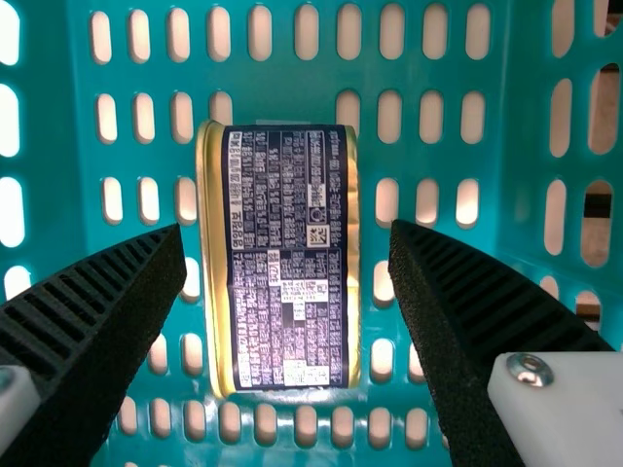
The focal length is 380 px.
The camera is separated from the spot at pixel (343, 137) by 0.122 meters.
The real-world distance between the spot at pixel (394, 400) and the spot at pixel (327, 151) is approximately 0.133 meters.
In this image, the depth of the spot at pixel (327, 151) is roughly 0.120 meters.
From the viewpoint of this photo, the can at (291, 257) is 0.122 meters away.
